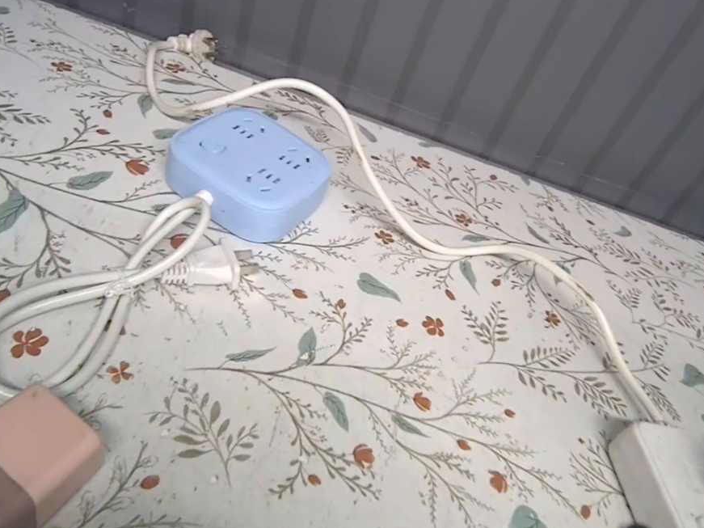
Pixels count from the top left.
**Question:** is the camera less than 200 mm away from pixel (393, 142)
Yes or no?
**Answer:** No

**Question:** Looking at this photo, is pixel (221, 294) or pixel (253, 27) farther from where the picture was taken? Reply in plain English.
**Answer:** When pixel (221, 294) and pixel (253, 27) are compared by camera distance, the farther is pixel (253, 27).

**Question:** What depth would a depth sensor at the camera report for pixel (12, 248) in mm? Reply in plain English.
**Answer:** Looking through the camera, pixel (12, 248) is about 298 mm away.

**Question:** Can you tell how far pixel (363, 295) is from the camera in mm? Reply in plain English.
**Answer:** Relative to the camera, pixel (363, 295) sits at a depth of 366 mm.

**Question:** How far from pixel (314, 327) is pixel (12, 248) in mm? Reply in plain English.
**Answer:** Straight-line distance, pixel (12, 248) to pixel (314, 327): 174 mm.

**Question:** What distance is pixel (314, 327) from the camera at in mm? Reply in plain English.
**Answer:** From the lens, pixel (314, 327) is about 332 mm away.

**Question:** What's the distance to pixel (322, 306) from the camera position in mm? Reply in plain English.
**Answer:** Relative to the camera, pixel (322, 306) sits at a depth of 347 mm.

**Question:** What's the 3D distance pixel (363, 295) to pixel (322, 306) in mm? Reply in plain English.
**Answer:** The distance separating pixel (363, 295) and pixel (322, 306) is roughly 33 mm.

